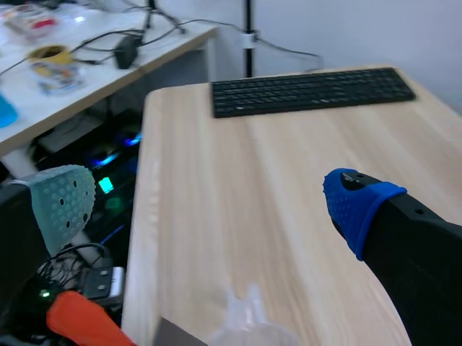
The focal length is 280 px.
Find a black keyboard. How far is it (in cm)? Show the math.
Pixel: (311, 91)
Edge pixels: (212, 100), (406, 82)
Apparent size = √((406 - 212)² + (100 - 82)²) = 195 px
Physical size ≈ 40.8 cm
Depth = focal length × physical size / apparent size = 280 × 40.8 / 195 = 58.6 cm
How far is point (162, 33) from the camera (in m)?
0.843
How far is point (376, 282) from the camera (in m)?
0.317
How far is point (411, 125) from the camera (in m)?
0.511
